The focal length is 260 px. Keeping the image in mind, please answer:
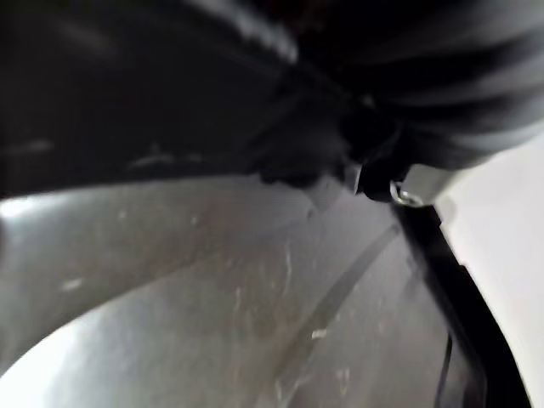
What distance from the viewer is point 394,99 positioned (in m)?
0.095

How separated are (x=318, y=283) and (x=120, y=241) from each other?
0.091m

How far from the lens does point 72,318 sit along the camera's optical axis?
3.56 inches

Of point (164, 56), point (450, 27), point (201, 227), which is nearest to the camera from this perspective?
point (450, 27)

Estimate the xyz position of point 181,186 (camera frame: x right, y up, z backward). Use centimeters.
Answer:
(-5.0, 1.2, -13.1)

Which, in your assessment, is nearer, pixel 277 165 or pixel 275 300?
pixel 275 300

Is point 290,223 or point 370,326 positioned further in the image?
point 370,326

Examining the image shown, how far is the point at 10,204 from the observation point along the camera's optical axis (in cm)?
8.8

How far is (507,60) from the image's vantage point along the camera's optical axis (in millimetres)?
73

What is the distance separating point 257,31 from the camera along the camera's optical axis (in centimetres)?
6.5

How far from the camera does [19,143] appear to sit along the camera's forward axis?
0.289ft

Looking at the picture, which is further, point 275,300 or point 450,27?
point 275,300

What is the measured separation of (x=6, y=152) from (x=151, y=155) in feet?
0.157

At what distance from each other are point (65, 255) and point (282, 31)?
107mm

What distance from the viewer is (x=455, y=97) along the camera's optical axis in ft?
0.294

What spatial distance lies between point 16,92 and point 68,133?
1.8 cm

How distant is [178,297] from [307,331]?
2.32 inches

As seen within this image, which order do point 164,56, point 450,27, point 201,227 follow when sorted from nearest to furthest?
point 450,27
point 164,56
point 201,227

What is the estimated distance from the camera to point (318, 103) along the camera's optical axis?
3.43 inches

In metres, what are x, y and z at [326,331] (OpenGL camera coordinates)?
(0.022, -0.055, -0.117)

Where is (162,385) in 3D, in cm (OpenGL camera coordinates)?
(-4.5, -6.7, -9.8)

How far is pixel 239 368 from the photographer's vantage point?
99mm
